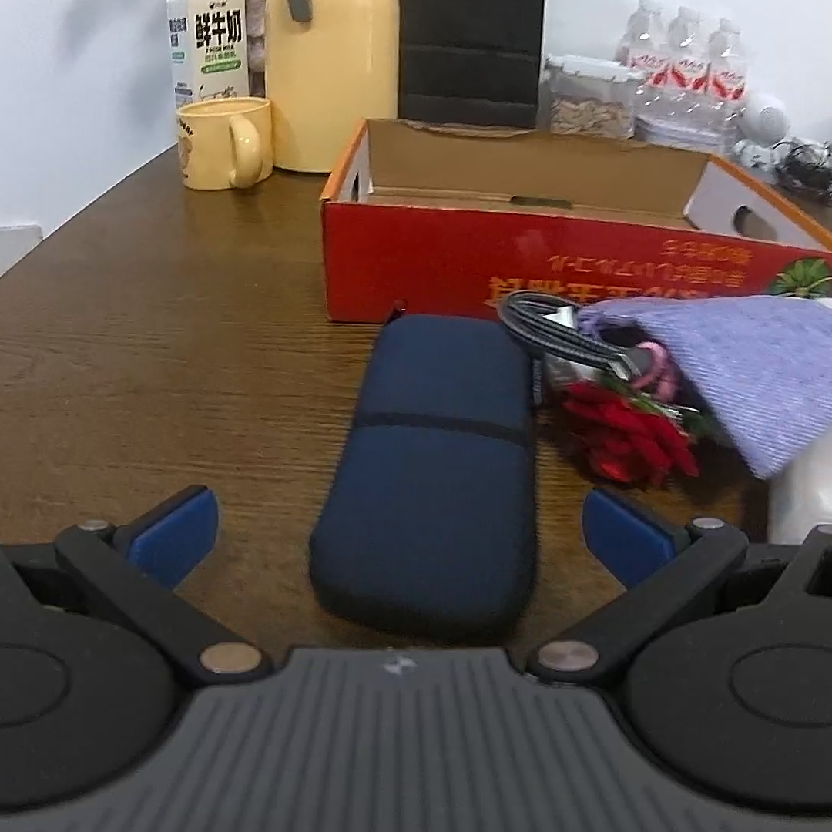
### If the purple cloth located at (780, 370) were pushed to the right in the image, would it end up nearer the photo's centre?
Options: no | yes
no

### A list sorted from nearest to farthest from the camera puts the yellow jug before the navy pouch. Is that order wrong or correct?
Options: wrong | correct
wrong

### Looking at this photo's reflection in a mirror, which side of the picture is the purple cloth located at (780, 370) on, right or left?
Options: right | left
left

